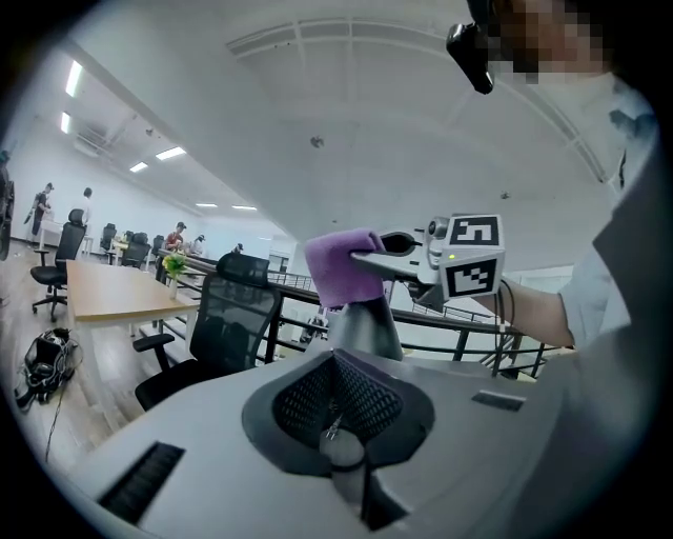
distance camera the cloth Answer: 0.24 metres
